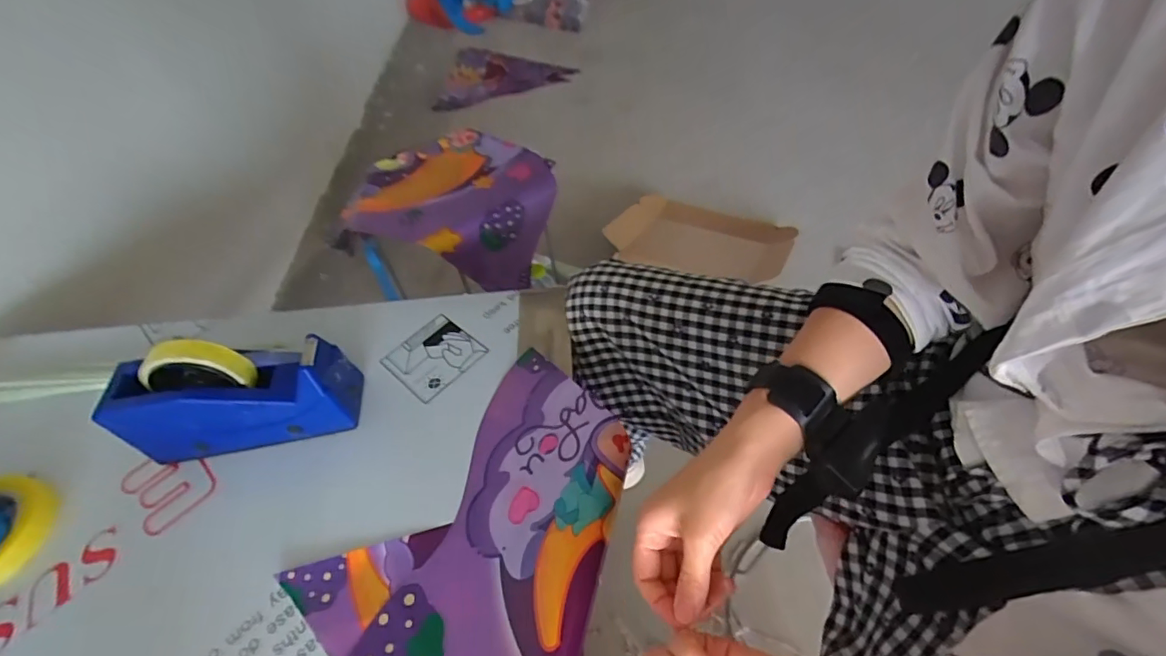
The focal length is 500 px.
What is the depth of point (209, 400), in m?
0.468
